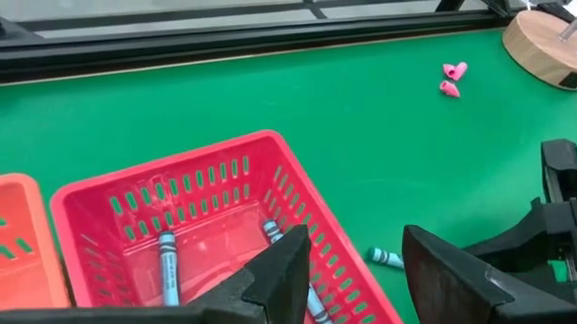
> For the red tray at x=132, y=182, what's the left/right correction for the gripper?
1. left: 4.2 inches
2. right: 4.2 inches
1.
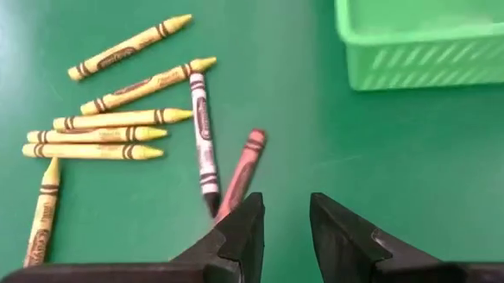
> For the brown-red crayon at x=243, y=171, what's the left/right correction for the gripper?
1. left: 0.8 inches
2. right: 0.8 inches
1.
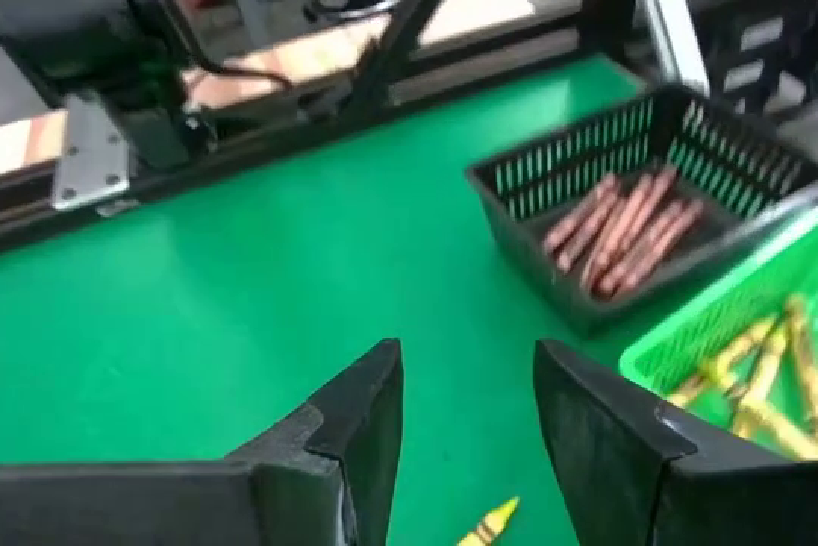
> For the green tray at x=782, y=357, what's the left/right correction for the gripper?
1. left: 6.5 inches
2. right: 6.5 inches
2.
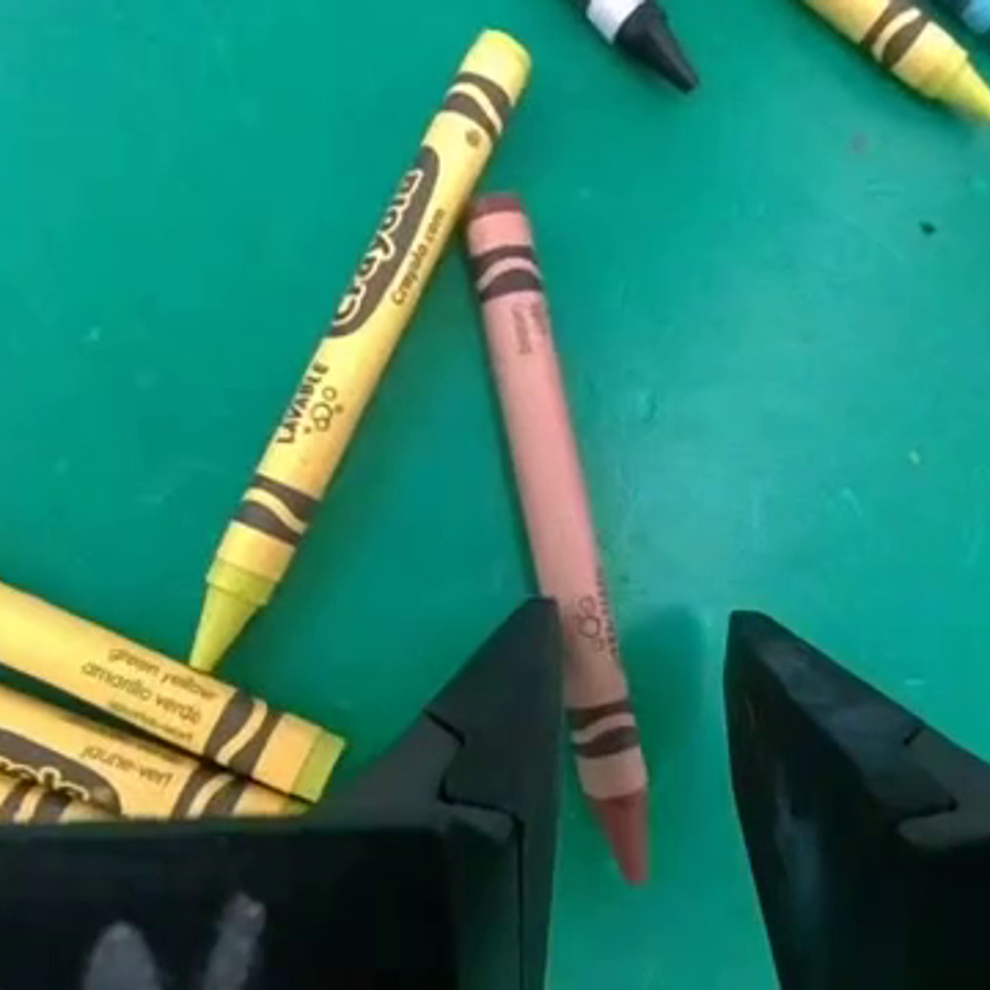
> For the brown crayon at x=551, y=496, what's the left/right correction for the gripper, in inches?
Left: 0.5 inches.
